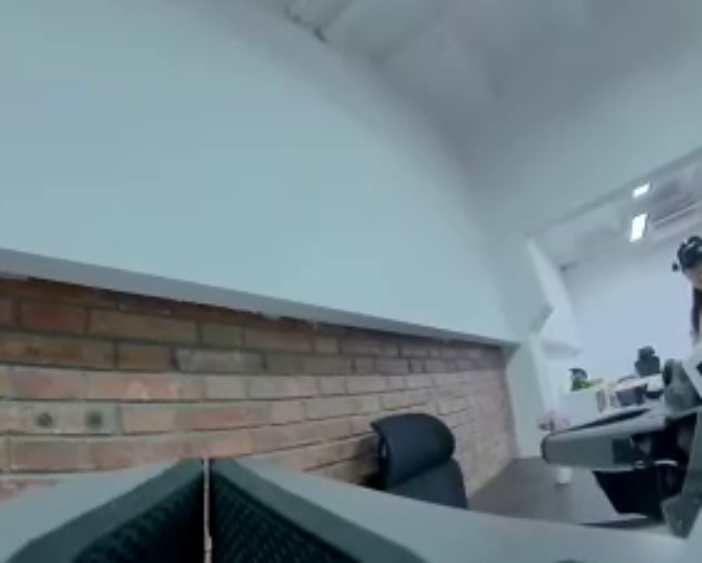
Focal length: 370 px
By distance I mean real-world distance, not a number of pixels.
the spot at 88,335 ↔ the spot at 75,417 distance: 148 mm
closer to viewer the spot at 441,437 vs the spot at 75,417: The spot at 75,417
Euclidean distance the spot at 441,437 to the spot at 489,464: 975 mm
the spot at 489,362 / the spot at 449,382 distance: 723 mm
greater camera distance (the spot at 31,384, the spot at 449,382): The spot at 449,382
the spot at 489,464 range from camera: 1919 mm
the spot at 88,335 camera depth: 536 mm
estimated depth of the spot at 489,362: 2363 mm
